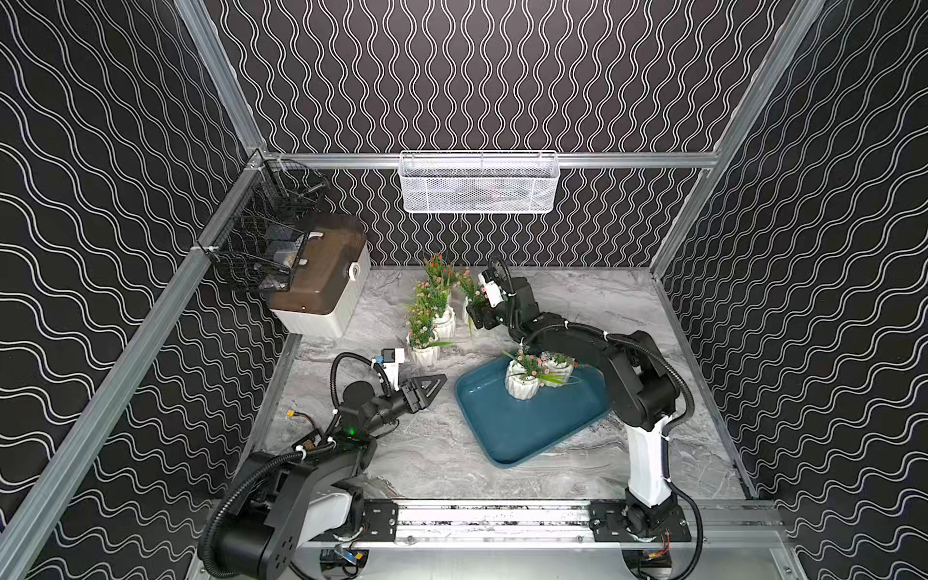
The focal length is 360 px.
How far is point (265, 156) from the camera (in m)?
0.919
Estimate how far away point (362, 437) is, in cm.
68.9
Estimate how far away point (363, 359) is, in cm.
74.8
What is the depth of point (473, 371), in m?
0.919
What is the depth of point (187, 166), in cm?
70.5
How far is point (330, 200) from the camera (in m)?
1.071
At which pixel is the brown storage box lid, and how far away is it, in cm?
(339, 239), 101.1 cm
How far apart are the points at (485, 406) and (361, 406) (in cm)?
37.9
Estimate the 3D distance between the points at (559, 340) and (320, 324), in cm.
65.4
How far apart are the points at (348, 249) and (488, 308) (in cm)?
44.5
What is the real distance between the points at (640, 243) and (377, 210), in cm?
85.7
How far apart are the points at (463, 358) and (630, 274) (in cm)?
64.8
